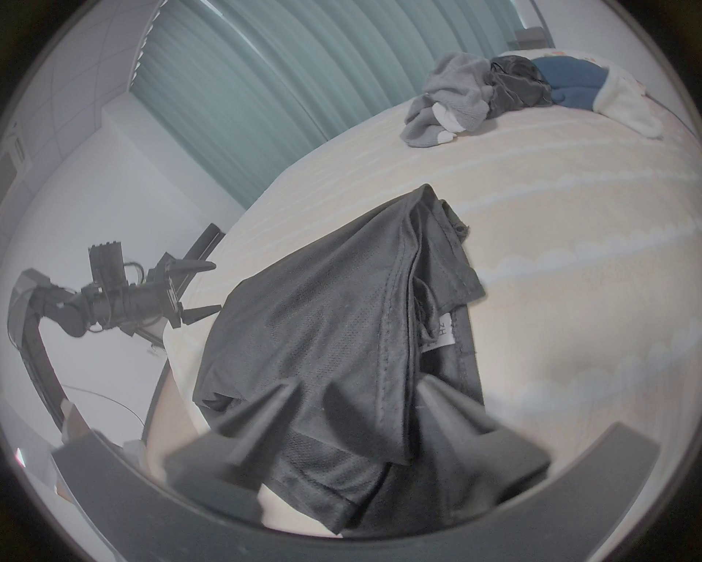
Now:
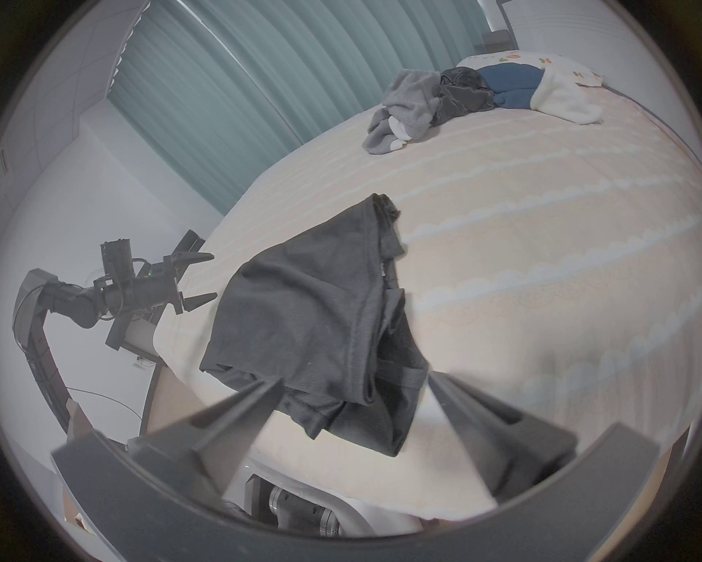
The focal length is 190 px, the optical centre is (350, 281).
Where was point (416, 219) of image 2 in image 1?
[497, 244]
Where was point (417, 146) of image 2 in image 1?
[473, 140]
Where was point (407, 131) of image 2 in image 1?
[459, 120]
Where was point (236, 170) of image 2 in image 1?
[260, 165]
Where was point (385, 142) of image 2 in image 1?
[429, 133]
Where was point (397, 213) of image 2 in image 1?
[465, 230]
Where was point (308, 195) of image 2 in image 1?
[333, 194]
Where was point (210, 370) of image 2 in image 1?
[202, 409]
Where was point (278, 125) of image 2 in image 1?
[303, 121]
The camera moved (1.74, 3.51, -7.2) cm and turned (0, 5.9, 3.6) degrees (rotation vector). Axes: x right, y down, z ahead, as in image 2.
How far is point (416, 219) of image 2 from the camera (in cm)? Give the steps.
Same point in image 1: (497, 244)
Lens distortion: too large to triangulate
Depth by eye ≈ 19.2 cm
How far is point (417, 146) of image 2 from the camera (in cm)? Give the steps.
Same point in image 1: (473, 140)
Lens distortion: too large to triangulate
Depth by eye ≈ 28.6 cm
